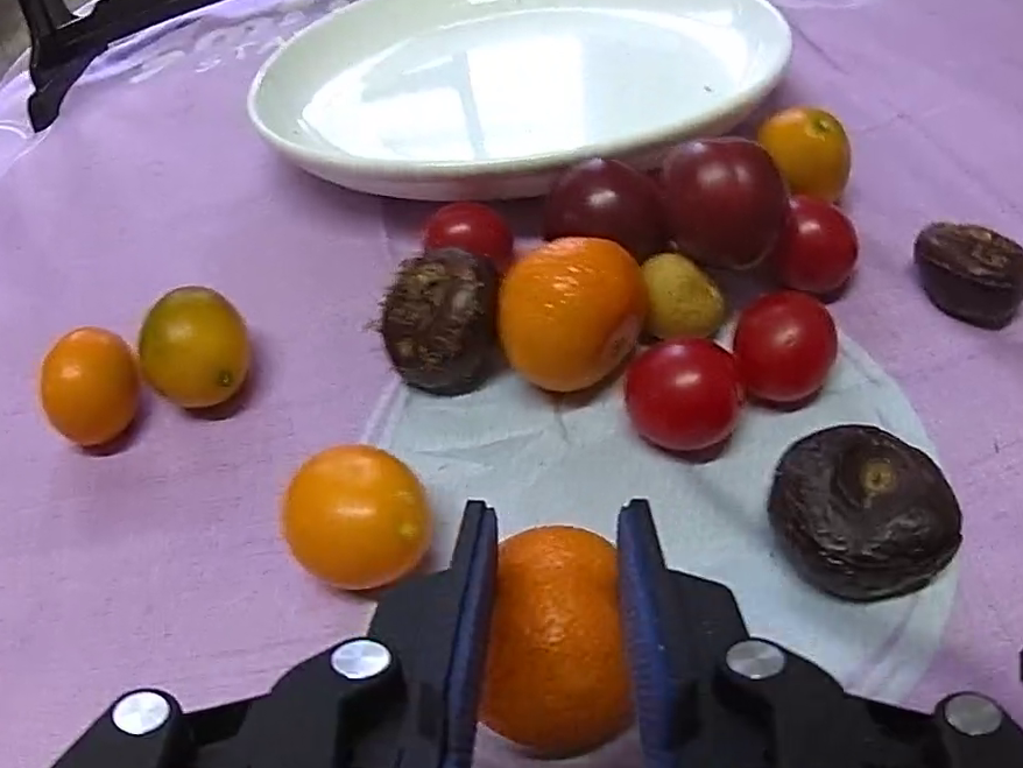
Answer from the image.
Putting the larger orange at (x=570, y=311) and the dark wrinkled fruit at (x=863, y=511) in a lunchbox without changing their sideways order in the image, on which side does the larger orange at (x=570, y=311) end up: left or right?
Left
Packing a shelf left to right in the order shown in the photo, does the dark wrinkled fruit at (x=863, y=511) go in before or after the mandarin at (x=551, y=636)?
After
